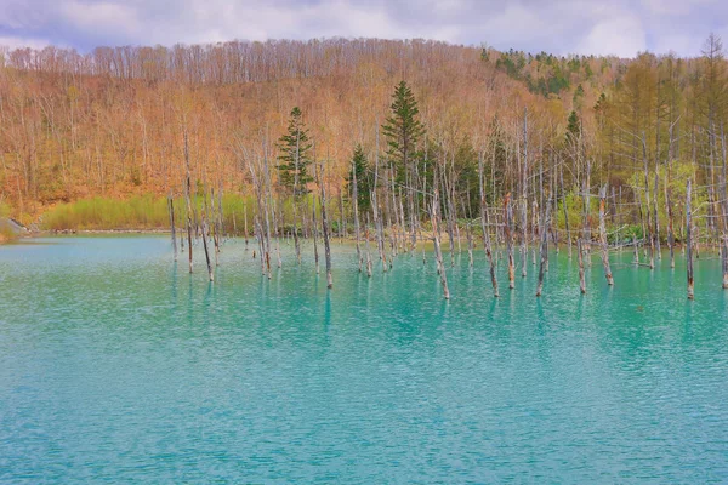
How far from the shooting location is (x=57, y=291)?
3356cm

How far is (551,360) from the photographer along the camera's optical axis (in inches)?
771

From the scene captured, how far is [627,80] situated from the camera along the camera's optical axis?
56625 millimetres

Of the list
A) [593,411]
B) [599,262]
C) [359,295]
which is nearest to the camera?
[593,411]

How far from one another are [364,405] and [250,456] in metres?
3.55

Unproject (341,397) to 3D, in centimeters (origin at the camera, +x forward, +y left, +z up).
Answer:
(1633, 53, -366)

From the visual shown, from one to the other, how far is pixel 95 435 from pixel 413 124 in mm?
46608

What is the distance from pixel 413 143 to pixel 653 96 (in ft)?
65.4

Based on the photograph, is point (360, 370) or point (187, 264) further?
point (187, 264)

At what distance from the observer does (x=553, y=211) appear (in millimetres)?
50250

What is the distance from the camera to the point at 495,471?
479 inches

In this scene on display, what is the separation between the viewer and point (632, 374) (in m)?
18.1

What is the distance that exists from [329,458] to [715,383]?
33.9 feet

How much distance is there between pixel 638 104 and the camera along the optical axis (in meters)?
55.7

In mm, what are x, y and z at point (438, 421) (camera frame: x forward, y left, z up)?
(14578, -1578, -3784)

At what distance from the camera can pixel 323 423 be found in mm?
14523

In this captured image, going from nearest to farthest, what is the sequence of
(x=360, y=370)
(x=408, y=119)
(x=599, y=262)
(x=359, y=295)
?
(x=360, y=370)
(x=359, y=295)
(x=599, y=262)
(x=408, y=119)

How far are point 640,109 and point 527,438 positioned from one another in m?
48.6

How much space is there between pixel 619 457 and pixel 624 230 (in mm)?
39600

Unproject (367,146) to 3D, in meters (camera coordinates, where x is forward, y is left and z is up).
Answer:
(66.50, -0.29, 9.30)

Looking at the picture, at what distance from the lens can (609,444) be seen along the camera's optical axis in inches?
521

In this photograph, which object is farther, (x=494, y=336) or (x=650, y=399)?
(x=494, y=336)

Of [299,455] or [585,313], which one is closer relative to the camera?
[299,455]
